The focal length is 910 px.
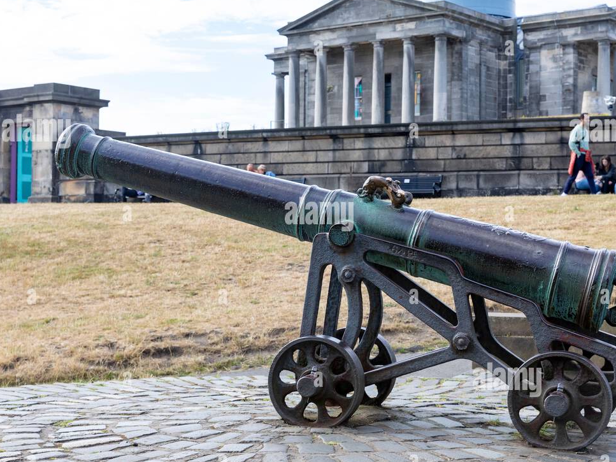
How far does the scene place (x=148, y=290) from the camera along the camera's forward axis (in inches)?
467

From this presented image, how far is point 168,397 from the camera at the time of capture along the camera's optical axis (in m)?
6.71

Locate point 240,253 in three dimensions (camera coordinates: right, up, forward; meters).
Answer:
(-1.02, -0.34, 13.76)

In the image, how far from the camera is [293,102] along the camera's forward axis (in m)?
53.0

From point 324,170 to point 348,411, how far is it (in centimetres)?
2277

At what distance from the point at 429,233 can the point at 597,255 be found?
934 mm

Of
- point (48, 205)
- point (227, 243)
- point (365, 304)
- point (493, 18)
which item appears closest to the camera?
point (365, 304)

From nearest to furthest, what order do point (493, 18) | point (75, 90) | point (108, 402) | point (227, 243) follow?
point (108, 402)
point (227, 243)
point (75, 90)
point (493, 18)

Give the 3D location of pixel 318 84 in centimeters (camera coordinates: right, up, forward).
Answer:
(56, 808, 5024)

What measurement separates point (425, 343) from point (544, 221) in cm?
631

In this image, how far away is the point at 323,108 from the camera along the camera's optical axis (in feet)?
167

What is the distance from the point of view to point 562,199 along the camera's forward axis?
702 inches

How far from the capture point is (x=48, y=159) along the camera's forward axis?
28276 millimetres

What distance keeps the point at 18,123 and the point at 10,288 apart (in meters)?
18.6

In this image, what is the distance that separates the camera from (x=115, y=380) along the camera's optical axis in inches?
315

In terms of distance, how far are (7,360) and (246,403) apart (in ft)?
11.1

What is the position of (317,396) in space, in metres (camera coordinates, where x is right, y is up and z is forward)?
(0.06, -0.96, 5.26)

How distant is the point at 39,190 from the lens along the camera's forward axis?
93.6ft

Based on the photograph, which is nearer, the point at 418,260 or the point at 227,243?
the point at 418,260

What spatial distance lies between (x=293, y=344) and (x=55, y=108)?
2465cm

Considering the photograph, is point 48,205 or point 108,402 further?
point 48,205

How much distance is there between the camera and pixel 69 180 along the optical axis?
27820 mm

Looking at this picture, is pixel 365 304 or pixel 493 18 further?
pixel 493 18
